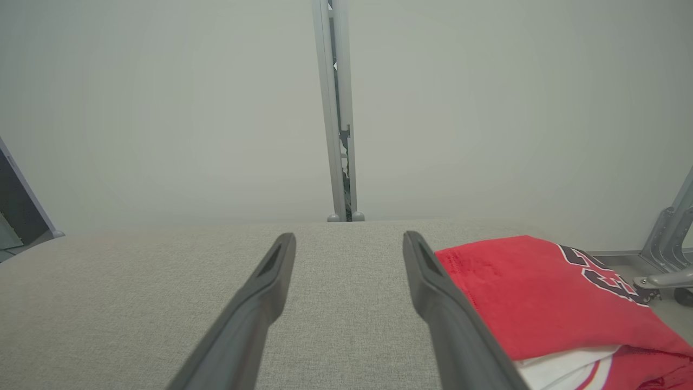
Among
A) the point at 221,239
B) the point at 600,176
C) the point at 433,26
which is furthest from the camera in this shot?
the point at 600,176

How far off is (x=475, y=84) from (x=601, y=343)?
0.64 meters

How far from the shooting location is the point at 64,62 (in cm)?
68.2

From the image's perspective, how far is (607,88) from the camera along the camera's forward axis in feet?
2.13

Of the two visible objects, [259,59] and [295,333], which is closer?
[295,333]

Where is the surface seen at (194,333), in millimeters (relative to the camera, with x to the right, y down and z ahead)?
(-174, 137, 302)

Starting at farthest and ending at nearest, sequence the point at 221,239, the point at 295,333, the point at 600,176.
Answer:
the point at 600,176 → the point at 221,239 → the point at 295,333

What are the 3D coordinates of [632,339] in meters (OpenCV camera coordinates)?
(0.255, 0.113, 0.223)

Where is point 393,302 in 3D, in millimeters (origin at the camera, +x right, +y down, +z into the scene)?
(57, 107, 320)

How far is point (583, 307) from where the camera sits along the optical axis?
249 millimetres

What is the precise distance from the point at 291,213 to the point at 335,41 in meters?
0.49

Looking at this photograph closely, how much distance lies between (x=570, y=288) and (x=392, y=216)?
0.59 metres

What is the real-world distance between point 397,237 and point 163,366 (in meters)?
0.35

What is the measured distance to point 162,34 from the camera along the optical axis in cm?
65.5

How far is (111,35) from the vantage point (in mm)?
655

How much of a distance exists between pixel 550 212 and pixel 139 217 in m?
1.31

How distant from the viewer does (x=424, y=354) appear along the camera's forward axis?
26.0cm

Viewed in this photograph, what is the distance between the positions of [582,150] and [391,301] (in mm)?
775

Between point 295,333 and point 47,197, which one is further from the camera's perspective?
point 47,197

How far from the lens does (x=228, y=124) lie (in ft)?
2.42

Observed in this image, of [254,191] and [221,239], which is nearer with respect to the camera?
[221,239]

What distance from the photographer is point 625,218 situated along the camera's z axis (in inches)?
31.41

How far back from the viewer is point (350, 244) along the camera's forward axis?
441 millimetres
